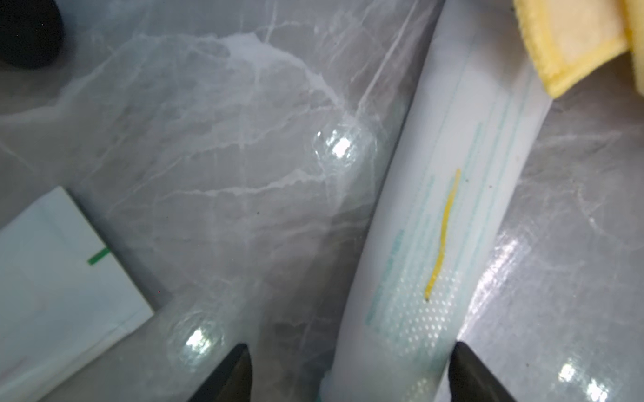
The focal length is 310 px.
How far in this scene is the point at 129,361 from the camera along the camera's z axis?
0.367 ft

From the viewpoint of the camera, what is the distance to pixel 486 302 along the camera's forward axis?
108 millimetres

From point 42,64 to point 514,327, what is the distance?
0.173 metres

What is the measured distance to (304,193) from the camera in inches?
4.35

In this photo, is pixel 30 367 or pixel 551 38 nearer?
pixel 551 38

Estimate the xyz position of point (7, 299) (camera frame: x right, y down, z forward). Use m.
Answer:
(-0.089, 0.026, 0.100)

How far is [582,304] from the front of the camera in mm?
108

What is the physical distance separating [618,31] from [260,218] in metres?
0.115

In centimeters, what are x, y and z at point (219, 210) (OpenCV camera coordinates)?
(-3.4, 0.3, 11.1)

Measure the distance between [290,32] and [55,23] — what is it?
7.2 cm

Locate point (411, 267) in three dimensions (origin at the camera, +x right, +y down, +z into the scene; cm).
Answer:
(2.6, 1.8, 9.0)

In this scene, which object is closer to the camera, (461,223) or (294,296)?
(461,223)

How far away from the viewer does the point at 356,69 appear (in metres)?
0.109

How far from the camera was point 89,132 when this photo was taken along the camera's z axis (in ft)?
0.366

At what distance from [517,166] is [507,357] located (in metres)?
0.065

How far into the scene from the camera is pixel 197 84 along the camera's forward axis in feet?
0.363

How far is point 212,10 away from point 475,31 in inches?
3.51

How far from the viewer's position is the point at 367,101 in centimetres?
10.9

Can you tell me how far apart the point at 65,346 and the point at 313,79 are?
4.19 inches

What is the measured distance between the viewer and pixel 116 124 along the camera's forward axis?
0.111 m

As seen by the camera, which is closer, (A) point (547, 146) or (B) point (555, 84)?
(B) point (555, 84)
